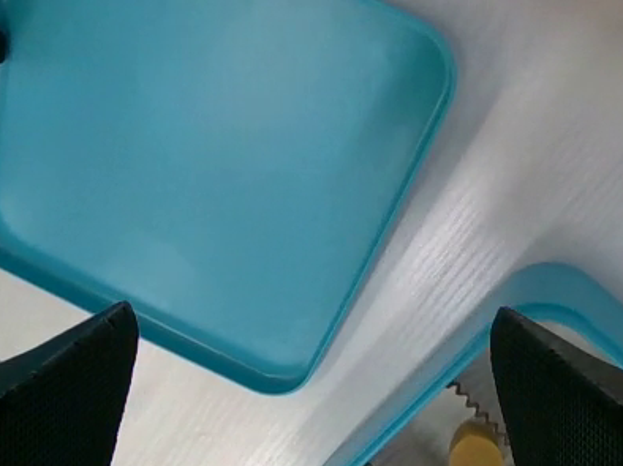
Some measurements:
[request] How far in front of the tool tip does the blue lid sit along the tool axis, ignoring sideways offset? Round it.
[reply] 13 centimeters
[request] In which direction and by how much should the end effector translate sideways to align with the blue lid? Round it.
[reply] 5 centimeters to the left
